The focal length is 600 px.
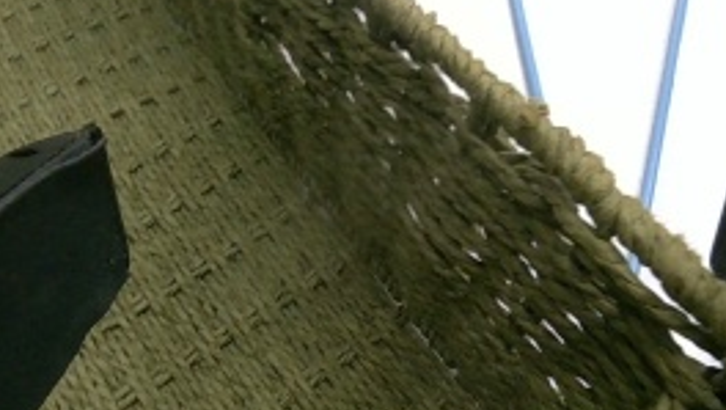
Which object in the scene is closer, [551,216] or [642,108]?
[551,216]

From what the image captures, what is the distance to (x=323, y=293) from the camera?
0.673 feet

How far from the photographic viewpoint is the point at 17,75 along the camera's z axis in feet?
0.792

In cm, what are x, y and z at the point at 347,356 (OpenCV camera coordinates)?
(-0.5, 4.9, 19.5)

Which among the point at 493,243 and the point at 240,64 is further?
the point at 240,64

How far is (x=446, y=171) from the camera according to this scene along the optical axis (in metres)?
0.128

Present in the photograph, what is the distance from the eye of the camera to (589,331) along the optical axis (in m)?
0.111

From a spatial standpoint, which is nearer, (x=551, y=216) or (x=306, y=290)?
(x=551, y=216)

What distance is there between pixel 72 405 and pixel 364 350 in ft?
0.293

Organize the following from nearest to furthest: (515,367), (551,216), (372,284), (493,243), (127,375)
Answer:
(551,216) < (493,243) < (515,367) < (127,375) < (372,284)

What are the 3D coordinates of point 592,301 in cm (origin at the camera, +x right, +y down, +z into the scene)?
(4.1, 1.7, 10.5)

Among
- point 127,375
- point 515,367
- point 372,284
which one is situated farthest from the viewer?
point 372,284

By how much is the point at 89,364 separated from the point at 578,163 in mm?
161

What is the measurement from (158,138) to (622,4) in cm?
24.0

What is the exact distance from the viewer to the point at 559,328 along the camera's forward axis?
0.385 ft

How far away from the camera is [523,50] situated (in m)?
0.279

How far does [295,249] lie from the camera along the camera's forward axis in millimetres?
212

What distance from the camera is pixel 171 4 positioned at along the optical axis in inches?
10.23

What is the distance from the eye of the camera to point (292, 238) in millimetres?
214

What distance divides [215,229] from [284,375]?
5.8 cm

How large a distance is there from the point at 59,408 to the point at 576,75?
0.798 feet

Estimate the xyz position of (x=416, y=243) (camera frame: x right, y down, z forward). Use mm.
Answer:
(15, 11, 164)
